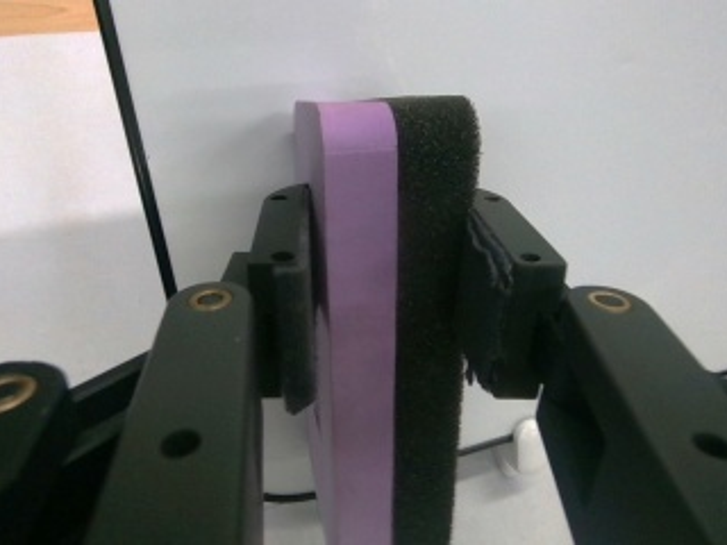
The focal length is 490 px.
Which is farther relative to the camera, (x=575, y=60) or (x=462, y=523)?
(x=462, y=523)

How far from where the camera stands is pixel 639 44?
145 mm

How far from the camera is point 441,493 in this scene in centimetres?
11.7

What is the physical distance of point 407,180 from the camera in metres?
0.09

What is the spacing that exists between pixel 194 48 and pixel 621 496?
0.386 feet

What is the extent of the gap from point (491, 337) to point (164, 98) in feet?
0.30

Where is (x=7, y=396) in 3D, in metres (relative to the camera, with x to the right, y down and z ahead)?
(-0.042, 0.015, 0.056)

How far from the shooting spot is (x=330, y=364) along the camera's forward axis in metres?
0.10

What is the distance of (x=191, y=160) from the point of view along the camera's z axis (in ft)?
0.39

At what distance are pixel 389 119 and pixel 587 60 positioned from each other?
0.274 ft

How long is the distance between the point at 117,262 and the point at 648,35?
22.4cm

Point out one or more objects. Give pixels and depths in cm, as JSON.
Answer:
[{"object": "eraser", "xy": [369, 171], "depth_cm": 9.2}]

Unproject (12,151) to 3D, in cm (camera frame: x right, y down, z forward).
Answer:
(-18.3, -6.3, 25.0)

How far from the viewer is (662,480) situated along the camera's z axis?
53mm

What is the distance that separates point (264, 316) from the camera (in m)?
0.08

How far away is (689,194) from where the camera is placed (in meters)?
0.17

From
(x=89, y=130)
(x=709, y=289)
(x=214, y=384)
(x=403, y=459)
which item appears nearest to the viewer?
(x=214, y=384)

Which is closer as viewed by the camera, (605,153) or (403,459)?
(403,459)
